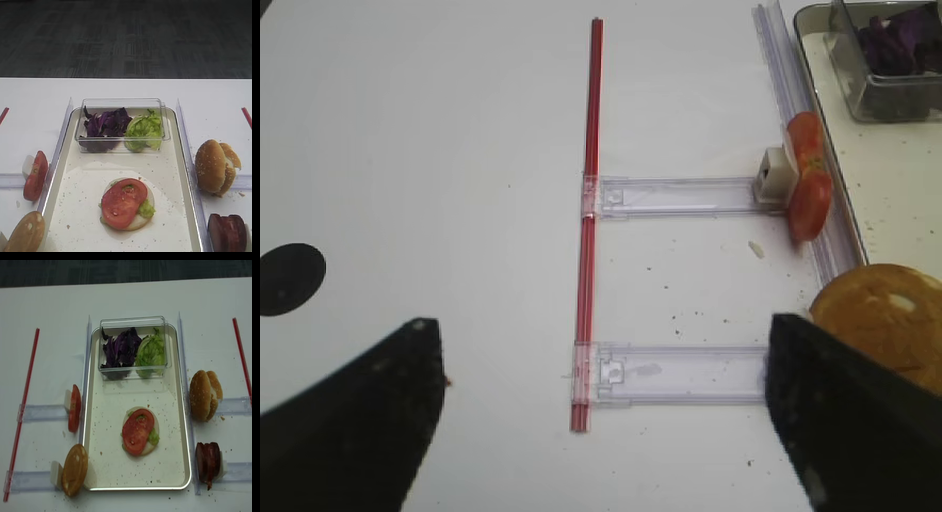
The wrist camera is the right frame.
Query: Does the tomato slice seen at (809, 192) sit on the left-hand side of the gripper in this picture? (Y/N)
Result: N
Query: What's the approach-axis offset to the tomato slice seen at (809, 192) from the fingertips?
Result: 226 millimeters
